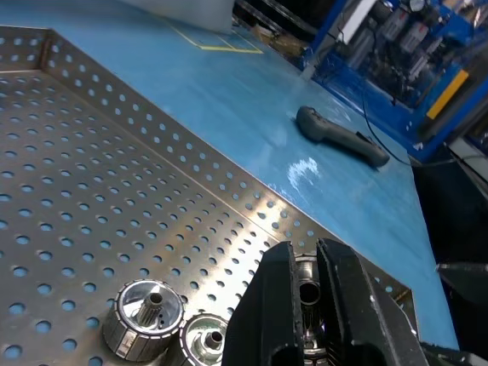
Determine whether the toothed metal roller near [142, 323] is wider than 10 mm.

Yes

